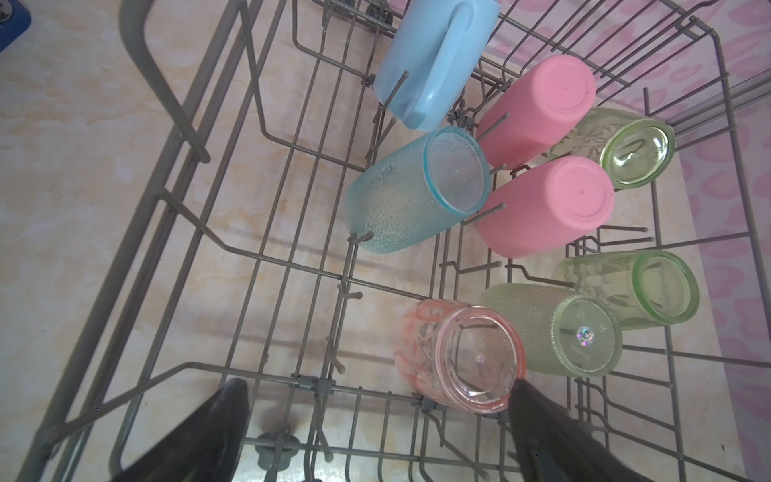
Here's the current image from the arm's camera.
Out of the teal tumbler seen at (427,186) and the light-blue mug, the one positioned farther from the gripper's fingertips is the light-blue mug.
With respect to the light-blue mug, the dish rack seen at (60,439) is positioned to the left in the frame.
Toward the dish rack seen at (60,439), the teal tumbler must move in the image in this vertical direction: down.
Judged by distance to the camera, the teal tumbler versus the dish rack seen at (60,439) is farther.
